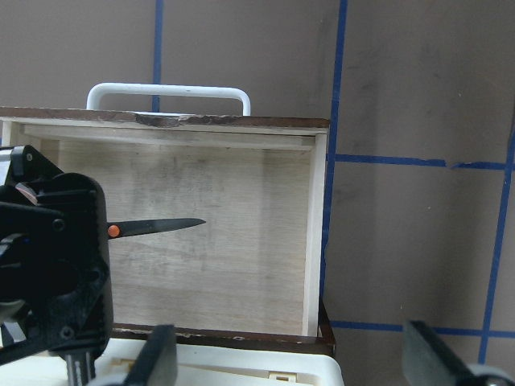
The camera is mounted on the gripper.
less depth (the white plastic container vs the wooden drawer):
The white plastic container.
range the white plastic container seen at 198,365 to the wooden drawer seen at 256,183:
18.8 cm.
